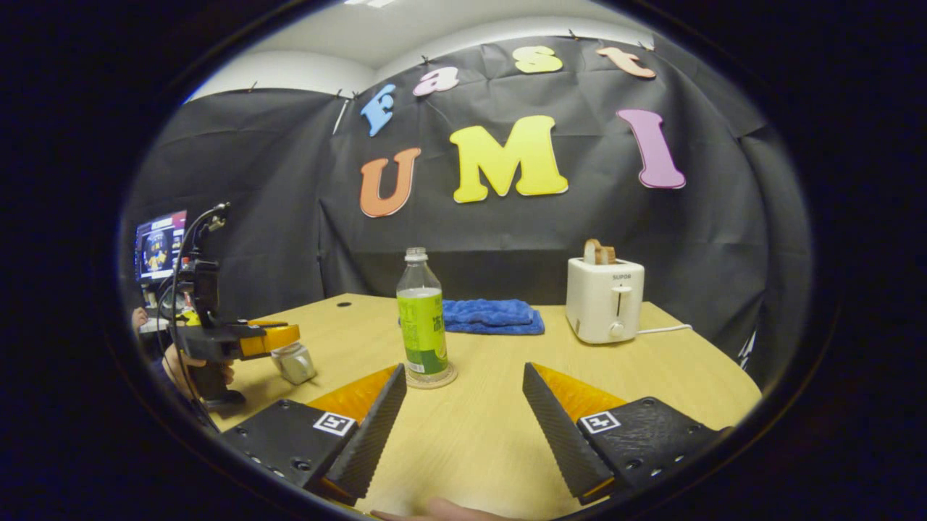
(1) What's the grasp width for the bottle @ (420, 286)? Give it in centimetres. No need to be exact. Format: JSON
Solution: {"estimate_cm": 6}
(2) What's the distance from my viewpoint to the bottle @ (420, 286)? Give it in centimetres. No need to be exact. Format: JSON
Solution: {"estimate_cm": 29}
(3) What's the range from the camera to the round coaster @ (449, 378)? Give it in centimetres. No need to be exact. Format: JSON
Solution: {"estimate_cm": 30}
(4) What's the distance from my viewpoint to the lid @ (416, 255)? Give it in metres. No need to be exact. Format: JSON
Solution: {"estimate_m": 0.30}
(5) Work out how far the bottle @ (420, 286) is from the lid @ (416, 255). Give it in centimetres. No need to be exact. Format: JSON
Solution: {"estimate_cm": 5}
